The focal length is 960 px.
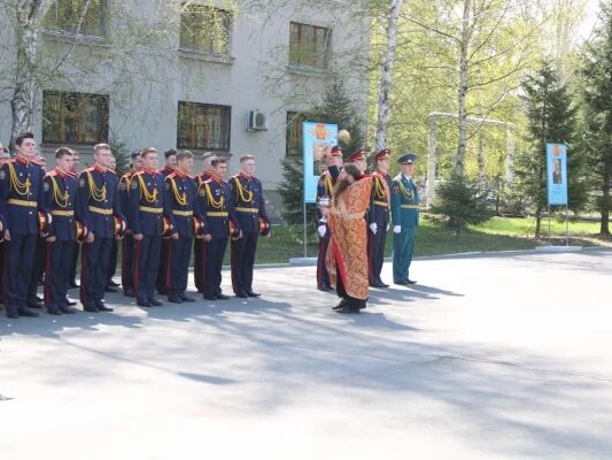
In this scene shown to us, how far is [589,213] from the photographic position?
93.4 ft

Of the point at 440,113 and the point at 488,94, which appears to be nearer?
the point at 440,113

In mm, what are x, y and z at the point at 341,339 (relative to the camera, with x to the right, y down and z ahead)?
(356, 1098, 9561)

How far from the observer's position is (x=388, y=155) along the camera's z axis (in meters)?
14.7

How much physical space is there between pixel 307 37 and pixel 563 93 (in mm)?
7827

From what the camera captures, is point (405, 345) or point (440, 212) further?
point (440, 212)

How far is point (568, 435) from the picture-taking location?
617 centimetres

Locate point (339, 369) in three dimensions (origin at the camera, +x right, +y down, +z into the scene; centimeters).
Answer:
(28, 117, 803)

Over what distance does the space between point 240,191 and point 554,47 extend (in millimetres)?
36972

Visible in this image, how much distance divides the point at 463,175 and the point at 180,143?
26.5 feet

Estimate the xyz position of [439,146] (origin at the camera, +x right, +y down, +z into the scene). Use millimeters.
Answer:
(4807, -3004, 34454)

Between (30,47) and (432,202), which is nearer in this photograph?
(30,47)

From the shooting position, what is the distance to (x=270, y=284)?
47.2 ft

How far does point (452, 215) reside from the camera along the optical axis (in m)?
24.4

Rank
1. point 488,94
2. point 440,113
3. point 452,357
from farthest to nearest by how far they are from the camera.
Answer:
point 488,94 → point 440,113 → point 452,357

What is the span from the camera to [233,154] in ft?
92.2

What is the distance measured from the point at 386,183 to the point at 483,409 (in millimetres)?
8046

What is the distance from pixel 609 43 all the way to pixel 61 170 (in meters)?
22.2

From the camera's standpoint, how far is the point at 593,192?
28037 mm

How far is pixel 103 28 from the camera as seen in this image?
19137mm

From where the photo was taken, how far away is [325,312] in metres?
11.6

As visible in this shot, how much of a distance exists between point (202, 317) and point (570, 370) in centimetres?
433

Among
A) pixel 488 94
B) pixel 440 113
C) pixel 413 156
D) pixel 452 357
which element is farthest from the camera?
pixel 488 94
